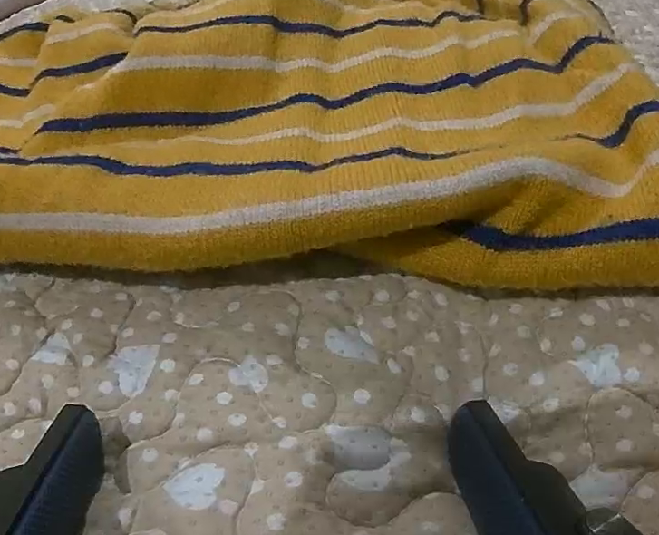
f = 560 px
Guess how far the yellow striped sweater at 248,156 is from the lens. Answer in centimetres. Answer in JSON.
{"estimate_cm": 15.4}
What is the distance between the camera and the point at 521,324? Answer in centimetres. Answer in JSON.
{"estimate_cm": 12.6}
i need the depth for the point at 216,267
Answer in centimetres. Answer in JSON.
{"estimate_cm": 14.7}
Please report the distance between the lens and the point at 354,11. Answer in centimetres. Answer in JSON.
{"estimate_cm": 20.4}
